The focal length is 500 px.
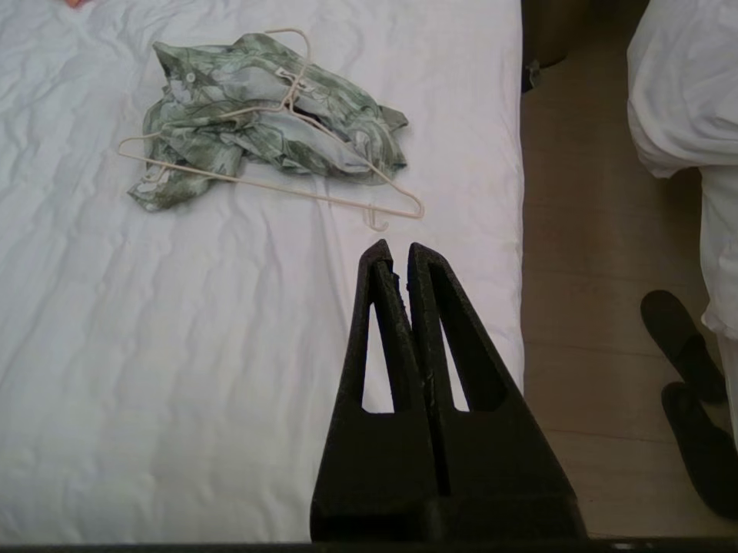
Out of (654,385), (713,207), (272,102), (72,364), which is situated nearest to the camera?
(72,364)

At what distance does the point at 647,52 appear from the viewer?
1.012 meters

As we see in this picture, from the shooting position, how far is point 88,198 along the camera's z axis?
643 millimetres

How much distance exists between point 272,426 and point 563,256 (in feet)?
3.205

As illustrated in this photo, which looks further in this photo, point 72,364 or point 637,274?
point 637,274

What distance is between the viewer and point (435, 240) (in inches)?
24.06

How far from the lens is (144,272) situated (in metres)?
0.593

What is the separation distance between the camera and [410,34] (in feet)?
2.595

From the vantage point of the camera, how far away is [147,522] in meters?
0.479

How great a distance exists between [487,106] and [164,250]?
49.5 centimetres

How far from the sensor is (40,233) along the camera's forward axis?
61.6cm

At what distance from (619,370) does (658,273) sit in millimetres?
288

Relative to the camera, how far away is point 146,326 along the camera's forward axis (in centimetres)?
56.0

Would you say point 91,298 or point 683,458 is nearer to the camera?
point 91,298

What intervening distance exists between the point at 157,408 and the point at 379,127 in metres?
0.430

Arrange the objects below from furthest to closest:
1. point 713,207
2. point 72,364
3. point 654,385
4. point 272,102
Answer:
point 654,385 > point 713,207 > point 272,102 > point 72,364

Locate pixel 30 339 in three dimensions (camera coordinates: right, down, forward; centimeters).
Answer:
(-38.1, 7.1, 54.8)

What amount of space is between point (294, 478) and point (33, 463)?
0.267 m

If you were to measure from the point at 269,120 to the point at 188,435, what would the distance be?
39.5cm

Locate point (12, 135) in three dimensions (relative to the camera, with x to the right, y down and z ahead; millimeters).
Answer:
(-508, -201, 694)

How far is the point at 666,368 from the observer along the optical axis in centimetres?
113.4

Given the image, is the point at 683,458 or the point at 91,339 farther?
the point at 683,458

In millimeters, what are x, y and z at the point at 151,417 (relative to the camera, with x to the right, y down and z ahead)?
(-230, 148, 516)
